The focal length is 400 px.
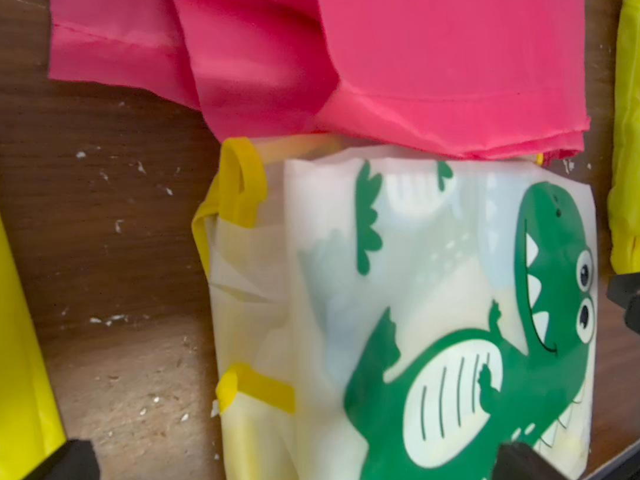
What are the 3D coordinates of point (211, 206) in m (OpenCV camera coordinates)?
(-0.042, -0.012, 0.148)

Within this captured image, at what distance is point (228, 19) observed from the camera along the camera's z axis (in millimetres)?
137

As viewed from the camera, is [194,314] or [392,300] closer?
[392,300]

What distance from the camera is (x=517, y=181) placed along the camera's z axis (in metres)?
0.179

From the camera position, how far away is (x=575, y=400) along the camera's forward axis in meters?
0.227

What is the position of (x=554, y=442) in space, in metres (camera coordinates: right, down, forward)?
(0.117, 0.095, 0.213)

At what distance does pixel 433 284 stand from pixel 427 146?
4.7cm

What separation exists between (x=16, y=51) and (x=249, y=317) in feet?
0.381

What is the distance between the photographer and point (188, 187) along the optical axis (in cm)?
15.9

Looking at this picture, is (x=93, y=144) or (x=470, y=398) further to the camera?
(x=470, y=398)

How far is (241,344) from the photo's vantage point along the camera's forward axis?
143 mm

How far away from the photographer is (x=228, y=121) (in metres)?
0.144

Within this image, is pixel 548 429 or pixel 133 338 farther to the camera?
pixel 548 429

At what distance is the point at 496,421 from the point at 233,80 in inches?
6.66

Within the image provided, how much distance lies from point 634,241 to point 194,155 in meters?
0.334

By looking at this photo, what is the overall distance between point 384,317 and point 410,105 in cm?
7.0

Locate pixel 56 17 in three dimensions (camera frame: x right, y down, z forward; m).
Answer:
(-0.090, -0.071, 0.126)

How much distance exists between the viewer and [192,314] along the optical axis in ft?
0.539

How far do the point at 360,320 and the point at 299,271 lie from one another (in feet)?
0.085

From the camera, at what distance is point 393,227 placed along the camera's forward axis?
13.4 centimetres

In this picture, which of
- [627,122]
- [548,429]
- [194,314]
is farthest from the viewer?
[627,122]

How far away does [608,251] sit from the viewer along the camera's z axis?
1.094 feet

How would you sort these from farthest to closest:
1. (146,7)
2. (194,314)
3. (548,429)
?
(548,429) → (194,314) → (146,7)
